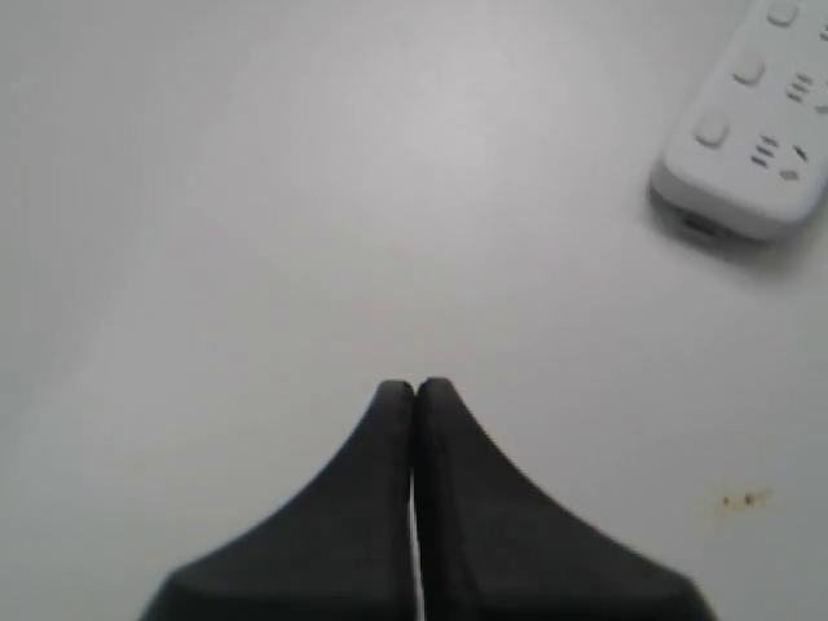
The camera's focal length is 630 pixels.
(1) what sideways move puts the gripper in line with the power strip at [757, 128] in cm?
Solution: right: 16.1 cm
(2) Question for the scene: gripper goes 40 cm ahead in its facing direction — is the power strip at [757, 128] still beyond it? Yes or no?
Solution: no
